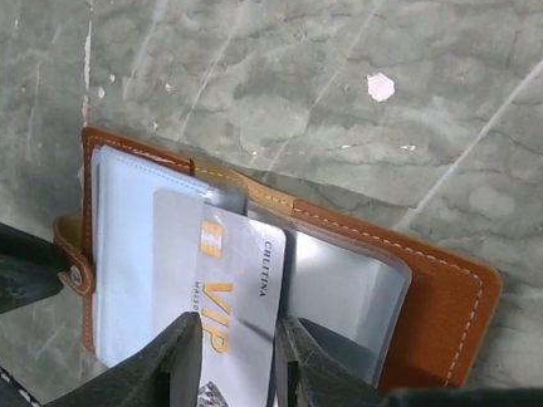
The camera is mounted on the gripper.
[request] Fingertips: closer than 30mm to the pale VIP card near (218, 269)?
(A) Yes (B) No
[reply] A
